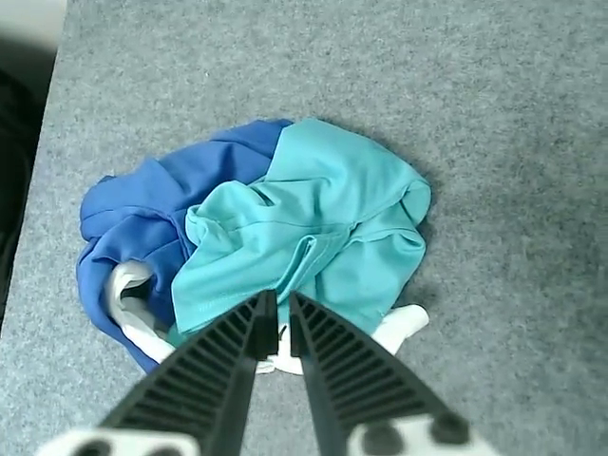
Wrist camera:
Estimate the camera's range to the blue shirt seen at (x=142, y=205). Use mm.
It's 298 millimetres away.
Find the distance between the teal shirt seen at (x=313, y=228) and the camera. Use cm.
Approximately 28.3 centimetres.
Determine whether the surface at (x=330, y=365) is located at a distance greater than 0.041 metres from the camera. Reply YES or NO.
YES
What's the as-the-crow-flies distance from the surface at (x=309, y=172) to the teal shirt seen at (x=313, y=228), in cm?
approx 4.3 centimetres
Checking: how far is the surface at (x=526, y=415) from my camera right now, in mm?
Around 277 millimetres.
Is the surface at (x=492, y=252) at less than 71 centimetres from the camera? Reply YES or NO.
YES
